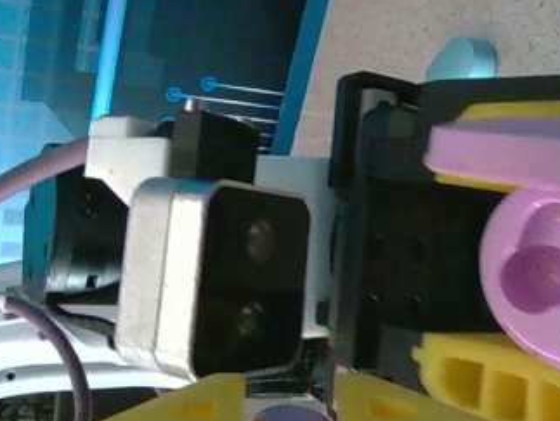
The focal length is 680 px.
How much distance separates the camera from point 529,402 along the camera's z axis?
0.486ft

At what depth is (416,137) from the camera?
0.170 meters

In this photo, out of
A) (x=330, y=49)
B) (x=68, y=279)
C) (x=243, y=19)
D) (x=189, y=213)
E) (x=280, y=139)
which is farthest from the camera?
(x=280, y=139)

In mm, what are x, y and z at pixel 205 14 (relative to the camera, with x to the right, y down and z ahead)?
(-84, -222, 753)

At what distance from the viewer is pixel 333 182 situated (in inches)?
7.80

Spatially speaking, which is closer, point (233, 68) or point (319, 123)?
point (319, 123)

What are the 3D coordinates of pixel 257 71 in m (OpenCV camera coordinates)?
(-0.027, -0.167, 0.806)

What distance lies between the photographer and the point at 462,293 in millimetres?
199

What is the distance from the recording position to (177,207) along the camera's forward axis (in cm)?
14.1

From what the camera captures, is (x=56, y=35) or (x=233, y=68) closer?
(x=56, y=35)

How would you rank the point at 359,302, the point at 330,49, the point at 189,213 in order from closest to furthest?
1. the point at 189,213
2. the point at 359,302
3. the point at 330,49

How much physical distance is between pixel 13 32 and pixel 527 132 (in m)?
0.684

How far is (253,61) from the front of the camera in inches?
31.43

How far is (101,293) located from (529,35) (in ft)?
1.152

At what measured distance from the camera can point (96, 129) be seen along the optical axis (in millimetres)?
175

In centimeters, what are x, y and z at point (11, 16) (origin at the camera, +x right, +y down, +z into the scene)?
(-27.7, -20.0, 68.4)

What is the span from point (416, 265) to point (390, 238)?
1.2cm

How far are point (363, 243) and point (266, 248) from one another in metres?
0.038

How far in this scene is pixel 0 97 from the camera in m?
0.716

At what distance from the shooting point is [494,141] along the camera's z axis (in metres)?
0.112

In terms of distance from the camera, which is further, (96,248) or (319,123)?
(319,123)

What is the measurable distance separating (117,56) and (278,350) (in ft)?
2.099

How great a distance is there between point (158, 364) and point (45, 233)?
9.6cm
